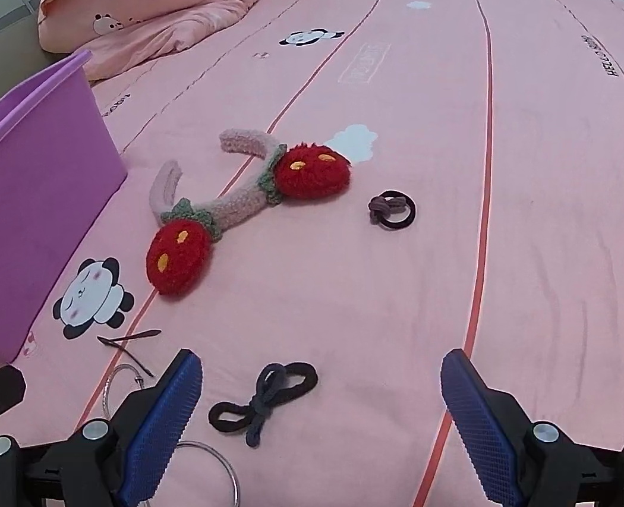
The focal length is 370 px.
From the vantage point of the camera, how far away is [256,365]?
239 millimetres

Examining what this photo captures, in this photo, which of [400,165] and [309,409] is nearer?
[309,409]

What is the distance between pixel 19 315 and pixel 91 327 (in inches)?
4.38

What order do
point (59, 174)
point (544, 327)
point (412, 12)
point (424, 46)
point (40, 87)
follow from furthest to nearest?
point (412, 12), point (424, 46), point (59, 174), point (40, 87), point (544, 327)

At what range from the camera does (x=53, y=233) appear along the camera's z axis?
0.338 m

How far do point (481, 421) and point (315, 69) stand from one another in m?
0.543

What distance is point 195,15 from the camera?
77.0 cm

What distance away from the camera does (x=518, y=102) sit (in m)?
0.371

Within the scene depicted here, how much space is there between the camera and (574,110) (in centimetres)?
34.4

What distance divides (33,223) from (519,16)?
0.932m

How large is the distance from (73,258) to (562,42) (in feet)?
2.793

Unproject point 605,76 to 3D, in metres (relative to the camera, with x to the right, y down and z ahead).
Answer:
(0.458, -0.288, 0.385)

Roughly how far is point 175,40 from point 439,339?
2.957 ft

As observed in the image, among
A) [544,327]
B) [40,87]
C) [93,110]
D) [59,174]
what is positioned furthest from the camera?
[93,110]

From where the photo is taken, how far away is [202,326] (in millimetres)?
267

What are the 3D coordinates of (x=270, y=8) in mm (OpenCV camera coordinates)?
(-127, -718, 890)

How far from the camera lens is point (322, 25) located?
67.0cm

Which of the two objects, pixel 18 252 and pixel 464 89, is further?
pixel 464 89

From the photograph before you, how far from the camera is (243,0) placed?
2.937 feet

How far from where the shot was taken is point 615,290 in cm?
20.4

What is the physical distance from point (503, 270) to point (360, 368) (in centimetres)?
12.7

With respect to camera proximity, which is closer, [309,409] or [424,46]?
[309,409]

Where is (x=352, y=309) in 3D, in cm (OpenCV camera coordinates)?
(2.8, 3.9, 25.2)
